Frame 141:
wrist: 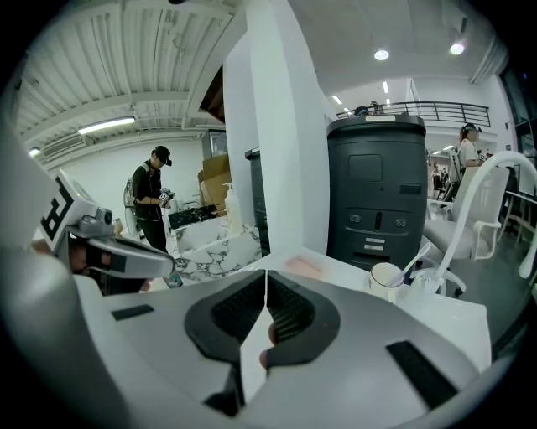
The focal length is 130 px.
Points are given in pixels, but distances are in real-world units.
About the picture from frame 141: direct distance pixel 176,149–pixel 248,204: 128.7 in
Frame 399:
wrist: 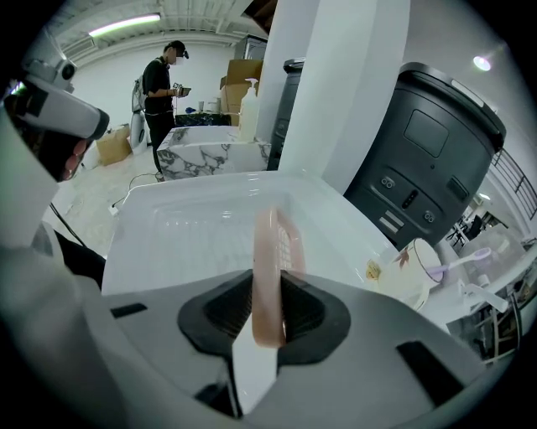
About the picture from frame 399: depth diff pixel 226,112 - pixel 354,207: 29.4 in
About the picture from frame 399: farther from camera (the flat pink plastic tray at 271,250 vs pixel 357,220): Pixel 357,220
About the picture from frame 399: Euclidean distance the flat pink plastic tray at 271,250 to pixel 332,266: 6.0 in
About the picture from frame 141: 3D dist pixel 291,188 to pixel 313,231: 8.3 in
